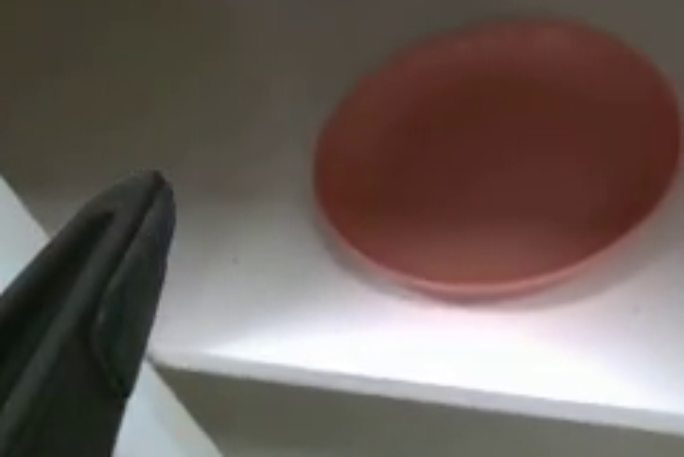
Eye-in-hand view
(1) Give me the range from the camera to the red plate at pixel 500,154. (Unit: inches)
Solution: 15.8 in or so.
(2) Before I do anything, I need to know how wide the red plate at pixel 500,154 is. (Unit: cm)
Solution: I'd say 15.0 cm.
